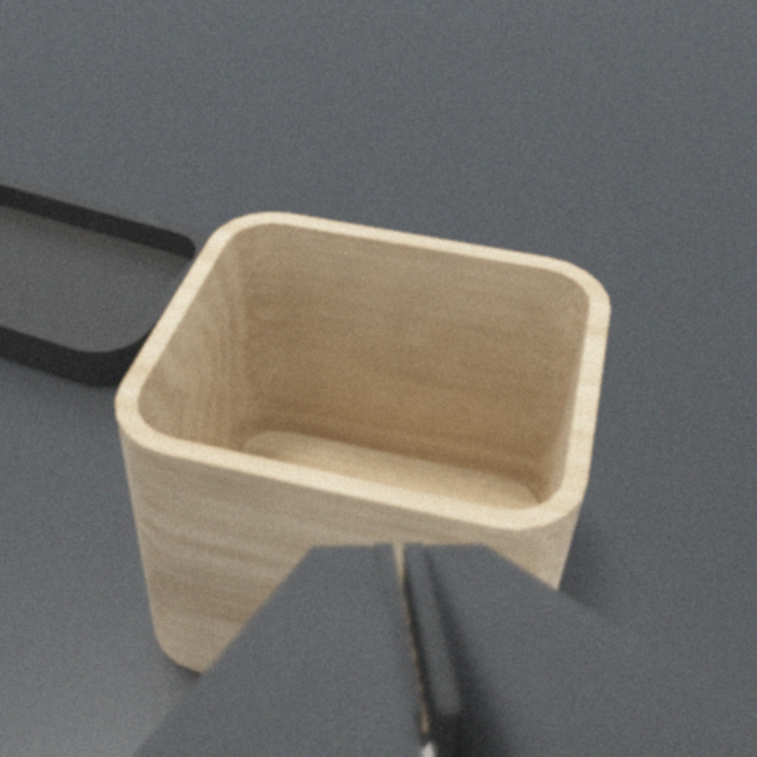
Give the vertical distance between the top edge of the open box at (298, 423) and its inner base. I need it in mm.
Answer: Approximately 60 millimeters.
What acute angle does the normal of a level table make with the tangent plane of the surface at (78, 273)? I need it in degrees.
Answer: Approximately 90 degrees.
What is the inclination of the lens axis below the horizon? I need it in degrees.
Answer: Approximately 43 degrees.
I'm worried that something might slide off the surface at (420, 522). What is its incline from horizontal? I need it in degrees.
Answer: Approximately 90 degrees.
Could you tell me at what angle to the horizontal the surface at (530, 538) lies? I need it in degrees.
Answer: Approximately 90 degrees.
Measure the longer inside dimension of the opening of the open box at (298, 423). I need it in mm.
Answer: Approximately 70 millimeters.
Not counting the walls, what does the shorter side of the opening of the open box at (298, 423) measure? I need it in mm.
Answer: Approximately 61 millimeters.
